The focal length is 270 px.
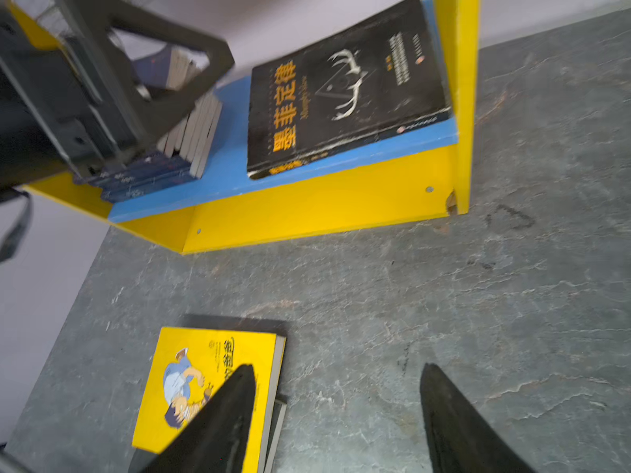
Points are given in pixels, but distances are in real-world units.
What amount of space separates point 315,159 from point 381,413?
0.267m

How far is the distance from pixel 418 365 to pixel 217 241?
38.1 centimetres

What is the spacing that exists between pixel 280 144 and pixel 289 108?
44 mm

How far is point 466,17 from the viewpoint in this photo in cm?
14.0

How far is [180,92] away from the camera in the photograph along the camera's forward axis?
5.89 inches

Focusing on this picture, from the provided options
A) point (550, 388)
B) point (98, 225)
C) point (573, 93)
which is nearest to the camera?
point (550, 388)

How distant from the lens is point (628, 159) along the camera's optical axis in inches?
10.48

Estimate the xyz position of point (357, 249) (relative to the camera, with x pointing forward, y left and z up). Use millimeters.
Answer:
(379, -61, -17)

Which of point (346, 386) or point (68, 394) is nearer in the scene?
point (346, 386)

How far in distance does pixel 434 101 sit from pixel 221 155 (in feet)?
0.875

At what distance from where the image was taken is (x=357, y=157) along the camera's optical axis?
0.830 feet

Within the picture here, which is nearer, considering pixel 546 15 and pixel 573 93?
pixel 573 93

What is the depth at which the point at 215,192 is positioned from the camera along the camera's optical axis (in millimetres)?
336

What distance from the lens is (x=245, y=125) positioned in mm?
361

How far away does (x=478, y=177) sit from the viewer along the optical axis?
0.335m

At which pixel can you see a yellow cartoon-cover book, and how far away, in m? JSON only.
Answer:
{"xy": [200, 380], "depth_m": 0.384}

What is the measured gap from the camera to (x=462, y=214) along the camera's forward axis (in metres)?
0.328

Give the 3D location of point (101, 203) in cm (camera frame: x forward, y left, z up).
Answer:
(42.2, 31.9, 4.6)
